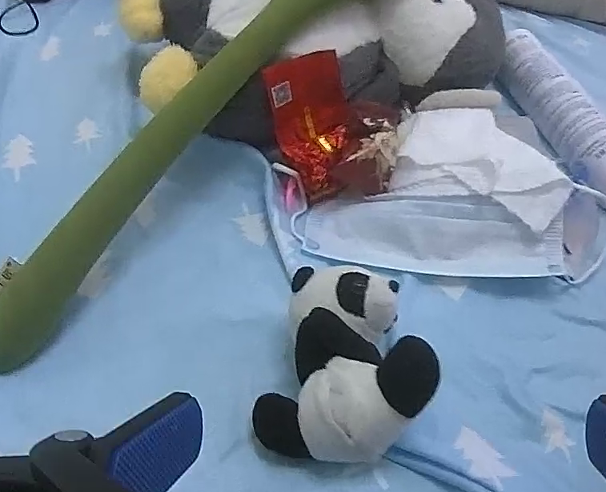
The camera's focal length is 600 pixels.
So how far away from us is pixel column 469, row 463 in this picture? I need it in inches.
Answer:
~11.6 in
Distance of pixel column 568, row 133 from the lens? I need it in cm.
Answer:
~47.6 cm
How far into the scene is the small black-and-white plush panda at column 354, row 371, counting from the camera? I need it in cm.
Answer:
~28.2 cm
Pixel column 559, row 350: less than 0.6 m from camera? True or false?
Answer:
true
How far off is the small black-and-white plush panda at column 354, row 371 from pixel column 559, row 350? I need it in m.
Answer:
~0.161 m
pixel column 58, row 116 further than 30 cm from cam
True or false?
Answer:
true
